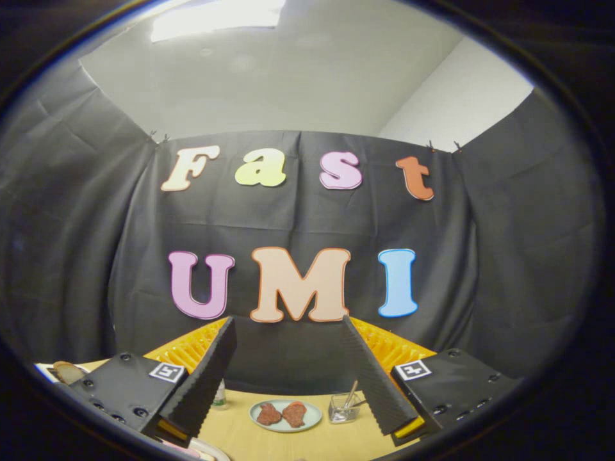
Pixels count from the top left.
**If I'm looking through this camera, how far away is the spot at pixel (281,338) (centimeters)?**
60.2

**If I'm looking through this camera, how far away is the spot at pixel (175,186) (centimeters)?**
75.4

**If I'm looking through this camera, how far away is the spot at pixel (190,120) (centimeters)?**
161.5

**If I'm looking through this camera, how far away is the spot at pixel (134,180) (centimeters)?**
73.4

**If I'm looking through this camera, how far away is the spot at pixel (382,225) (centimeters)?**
70.9

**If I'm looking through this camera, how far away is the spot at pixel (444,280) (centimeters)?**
62.6

